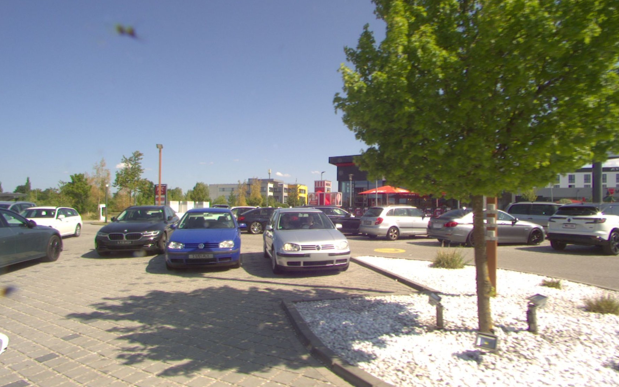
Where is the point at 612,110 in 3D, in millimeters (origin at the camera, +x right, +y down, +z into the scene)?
(2202, -575, 2493)

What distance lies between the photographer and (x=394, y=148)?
313cm

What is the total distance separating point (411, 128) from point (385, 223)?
1195 cm

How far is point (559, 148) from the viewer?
2732 mm

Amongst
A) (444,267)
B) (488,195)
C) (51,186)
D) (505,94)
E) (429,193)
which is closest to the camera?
(505,94)

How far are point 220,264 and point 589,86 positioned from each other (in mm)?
6959

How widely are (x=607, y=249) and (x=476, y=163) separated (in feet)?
35.6

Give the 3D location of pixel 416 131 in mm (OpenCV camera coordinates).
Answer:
(914, -512, 2945)

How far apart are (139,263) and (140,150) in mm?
25389

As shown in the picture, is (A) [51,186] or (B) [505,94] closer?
(B) [505,94]

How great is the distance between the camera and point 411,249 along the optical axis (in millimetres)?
11886

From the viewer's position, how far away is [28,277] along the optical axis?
726 centimetres

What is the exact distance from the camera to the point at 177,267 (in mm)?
7643

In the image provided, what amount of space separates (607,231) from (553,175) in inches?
403

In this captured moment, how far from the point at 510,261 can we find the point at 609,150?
720 cm

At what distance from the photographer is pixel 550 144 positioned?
2650mm

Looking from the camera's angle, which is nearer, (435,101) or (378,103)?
(435,101)

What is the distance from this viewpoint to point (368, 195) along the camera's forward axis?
3722 centimetres

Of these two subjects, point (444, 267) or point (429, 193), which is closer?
point (429, 193)

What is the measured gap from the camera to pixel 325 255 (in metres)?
7.14

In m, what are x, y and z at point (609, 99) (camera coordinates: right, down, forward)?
(2.18, -0.66, 2.51)

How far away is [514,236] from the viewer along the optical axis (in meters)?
13.2

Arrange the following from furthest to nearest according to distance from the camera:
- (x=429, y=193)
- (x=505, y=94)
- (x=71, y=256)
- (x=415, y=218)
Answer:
(x=415, y=218) → (x=71, y=256) → (x=429, y=193) → (x=505, y=94)
